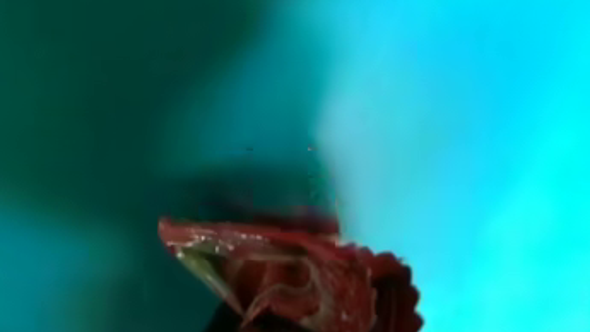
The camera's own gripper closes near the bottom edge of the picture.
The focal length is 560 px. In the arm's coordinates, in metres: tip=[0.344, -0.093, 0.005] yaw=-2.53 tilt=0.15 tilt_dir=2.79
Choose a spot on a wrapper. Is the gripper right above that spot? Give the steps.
Wrapper: pixel (305, 310)
Spot straight below the gripper: (244, 278)
Error right in the picture: about 0.008 m
Error up in the picture: about 0.014 m (measured parallel to the ground, though from here the point appears below the landing spot)
Picture right, in the arm's axes = (cos(yaw), sin(yaw)) = (cos(-2.53), sin(-2.53)) = (-0.819, -0.574)
Picture up, in the arm's axes = (-sin(yaw), cos(yaw)) = (0.574, -0.819)
Move = error right * picture right + error up * picture up = 0.008 * (-0.819, -0.574) + 0.014 * (0.574, -0.819) = (0.001, -0.016) m
Goal = tip + move = (0.344, -0.093) + (0.001, -0.016) = (0.345, -0.109) m
Distance to move = sqrt(0.001^2 + (-0.016)^2) = 0.016 m
Lined up (within 0.02 m)? 0.016 < 0.02, so yes
